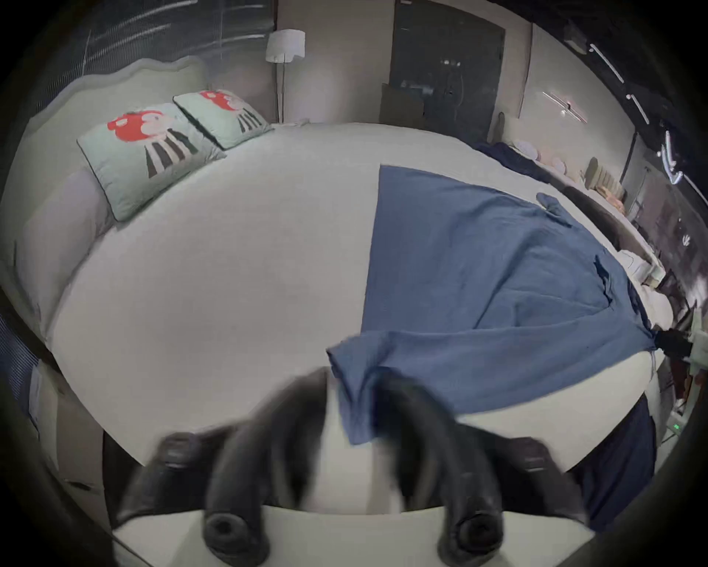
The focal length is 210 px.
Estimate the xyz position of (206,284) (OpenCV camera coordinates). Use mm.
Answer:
(-156, 0, 188)

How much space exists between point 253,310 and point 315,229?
0.409ft

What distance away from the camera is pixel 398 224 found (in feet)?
0.843

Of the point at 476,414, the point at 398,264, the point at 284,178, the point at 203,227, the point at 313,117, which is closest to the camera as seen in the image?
the point at 476,414

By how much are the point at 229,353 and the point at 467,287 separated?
0.727 feet

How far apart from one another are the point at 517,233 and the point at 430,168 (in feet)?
0.900

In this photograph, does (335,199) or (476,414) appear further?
(335,199)

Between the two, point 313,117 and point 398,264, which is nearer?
point 398,264

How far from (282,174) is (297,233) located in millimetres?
223

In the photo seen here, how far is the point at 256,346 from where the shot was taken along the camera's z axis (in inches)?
5.92

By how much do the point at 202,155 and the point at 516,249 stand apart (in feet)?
2.534

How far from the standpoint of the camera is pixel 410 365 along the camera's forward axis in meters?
0.134

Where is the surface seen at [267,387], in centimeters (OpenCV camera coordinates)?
(-6.1, 7.4, 13.1)

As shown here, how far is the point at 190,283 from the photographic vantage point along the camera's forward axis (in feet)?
0.617

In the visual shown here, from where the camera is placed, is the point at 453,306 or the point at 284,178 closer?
the point at 453,306

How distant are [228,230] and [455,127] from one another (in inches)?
124.11

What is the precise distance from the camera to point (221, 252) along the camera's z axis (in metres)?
0.220

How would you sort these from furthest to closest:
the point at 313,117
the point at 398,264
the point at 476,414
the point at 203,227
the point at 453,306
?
the point at 313,117 → the point at 203,227 → the point at 398,264 → the point at 453,306 → the point at 476,414

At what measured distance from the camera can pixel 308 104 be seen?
75.30 inches

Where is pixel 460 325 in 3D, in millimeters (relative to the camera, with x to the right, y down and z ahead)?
(91, 35, 163)

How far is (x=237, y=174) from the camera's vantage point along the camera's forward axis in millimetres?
400

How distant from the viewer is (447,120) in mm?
2047

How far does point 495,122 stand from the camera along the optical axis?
1882mm
